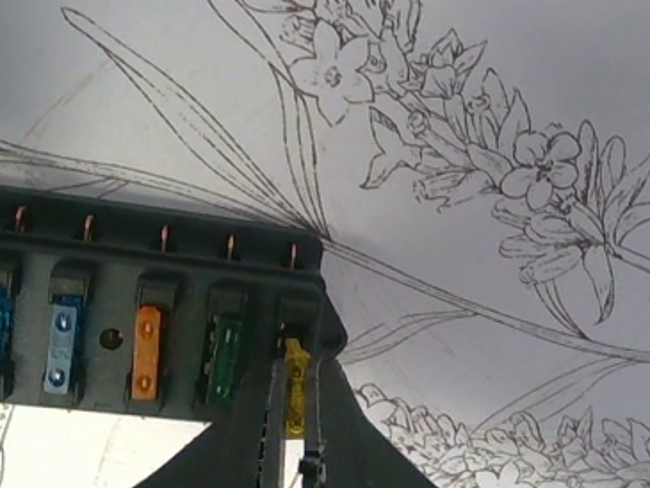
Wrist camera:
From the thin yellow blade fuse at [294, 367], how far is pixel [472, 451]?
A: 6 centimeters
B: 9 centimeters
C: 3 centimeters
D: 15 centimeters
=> B
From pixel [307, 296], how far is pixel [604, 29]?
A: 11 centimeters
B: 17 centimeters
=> A
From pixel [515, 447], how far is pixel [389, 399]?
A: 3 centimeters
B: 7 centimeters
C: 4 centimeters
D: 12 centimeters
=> C
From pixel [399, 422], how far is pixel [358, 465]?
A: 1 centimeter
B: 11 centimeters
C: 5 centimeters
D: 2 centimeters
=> B
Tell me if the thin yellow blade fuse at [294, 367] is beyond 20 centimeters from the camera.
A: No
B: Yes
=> A
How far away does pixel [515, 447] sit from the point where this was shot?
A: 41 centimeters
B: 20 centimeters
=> B
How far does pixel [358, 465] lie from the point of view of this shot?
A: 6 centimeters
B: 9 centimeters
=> B
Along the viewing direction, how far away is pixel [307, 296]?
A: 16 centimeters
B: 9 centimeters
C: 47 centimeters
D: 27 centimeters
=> A
